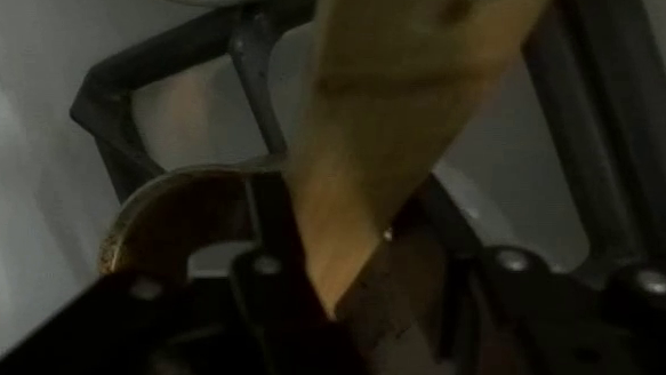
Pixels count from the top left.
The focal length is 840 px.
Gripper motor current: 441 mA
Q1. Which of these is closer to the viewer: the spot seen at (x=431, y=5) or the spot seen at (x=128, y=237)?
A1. The spot seen at (x=431, y=5).

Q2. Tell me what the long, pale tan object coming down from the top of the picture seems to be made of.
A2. It seems to be made of wood.

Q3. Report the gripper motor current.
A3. The gripper motor current is 441 mA.

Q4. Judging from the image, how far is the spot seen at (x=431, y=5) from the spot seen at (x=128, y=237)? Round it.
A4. About 9 in.

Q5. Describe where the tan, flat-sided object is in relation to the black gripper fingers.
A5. The tan object is between the black gripper fingers.

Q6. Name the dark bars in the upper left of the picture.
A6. Part of a stove grate.

